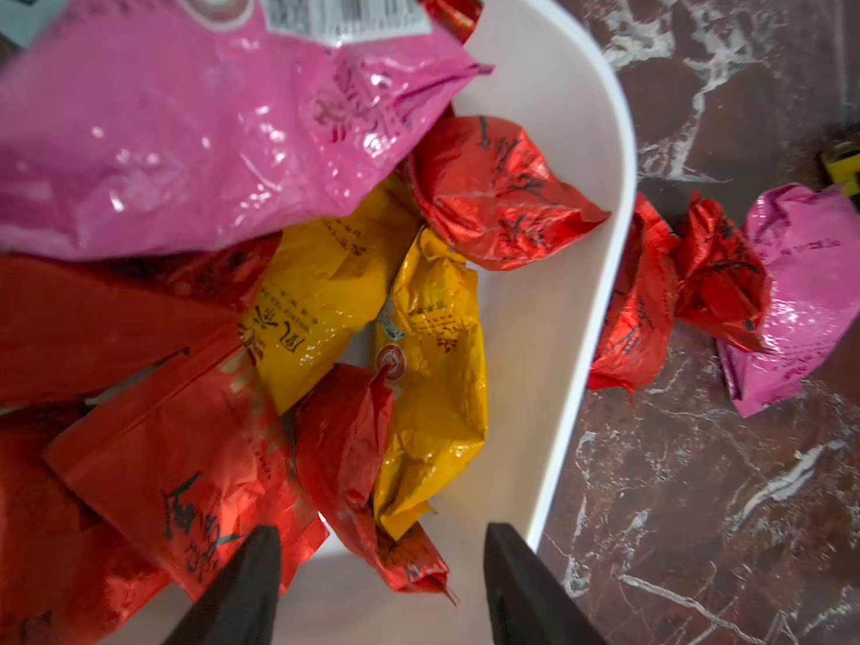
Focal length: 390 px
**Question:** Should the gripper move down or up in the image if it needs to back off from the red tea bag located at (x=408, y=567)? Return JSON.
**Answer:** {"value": "up"}

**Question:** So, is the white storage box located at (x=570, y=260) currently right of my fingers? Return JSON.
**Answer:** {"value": true}

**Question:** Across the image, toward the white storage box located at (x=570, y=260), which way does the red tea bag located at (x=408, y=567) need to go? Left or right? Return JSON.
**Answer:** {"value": "right"}

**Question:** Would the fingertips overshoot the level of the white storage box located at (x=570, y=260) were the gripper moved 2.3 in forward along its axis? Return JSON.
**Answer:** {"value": false}

